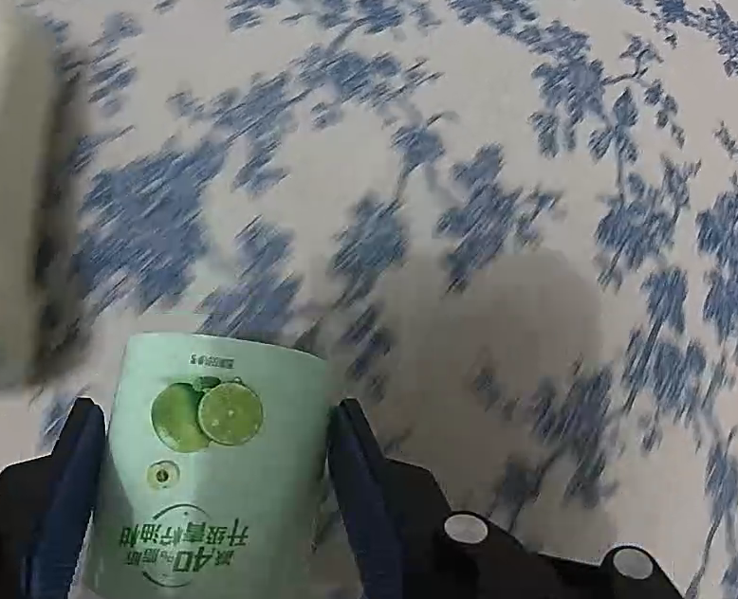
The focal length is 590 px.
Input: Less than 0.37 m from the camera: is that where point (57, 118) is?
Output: Yes.
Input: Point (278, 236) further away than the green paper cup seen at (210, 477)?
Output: Yes.
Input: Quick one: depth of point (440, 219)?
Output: Its depth is about 197 mm.
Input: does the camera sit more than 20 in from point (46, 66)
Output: No.
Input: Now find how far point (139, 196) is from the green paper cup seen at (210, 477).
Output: Best guess: 133 mm.
